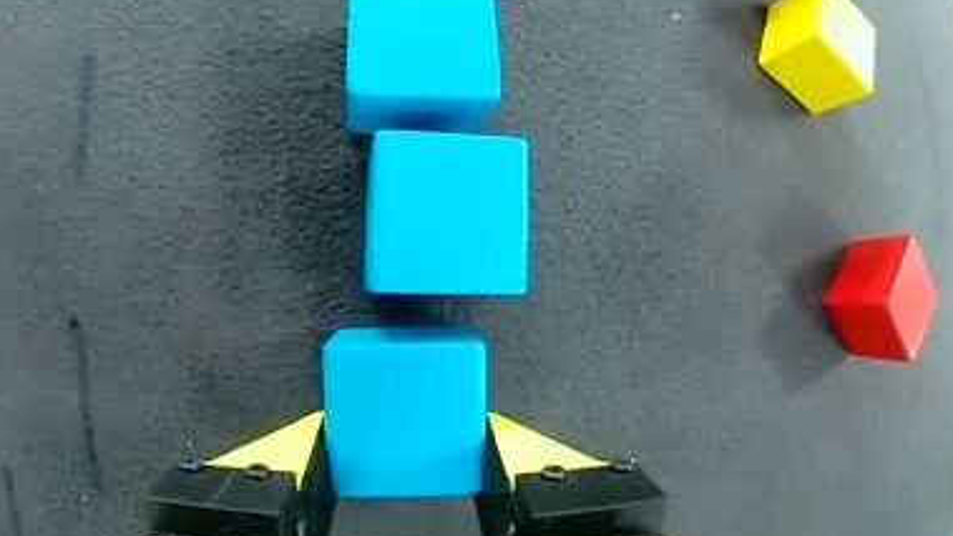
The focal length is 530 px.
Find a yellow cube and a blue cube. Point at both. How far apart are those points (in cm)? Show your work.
Yellow cube: pixel (818, 46), depth ≈ 11.5 cm
Blue cube: pixel (421, 21), depth ≈ 9.8 cm
Difference across the image ≈ 12.0 cm
Depth difference = 11.5 − 9.8 = 1.7 cm
Total distance = √(difference across the image² + depth difference²) = √(12.0² + 1.7²) = 12.1 cm
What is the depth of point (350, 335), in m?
0.10
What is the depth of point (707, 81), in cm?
13.7
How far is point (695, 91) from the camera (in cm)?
13.6
